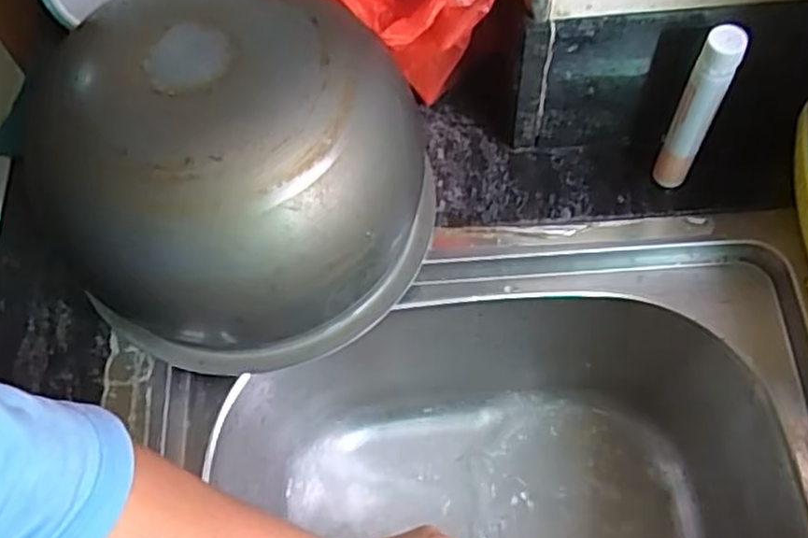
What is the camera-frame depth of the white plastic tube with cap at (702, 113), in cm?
42.9
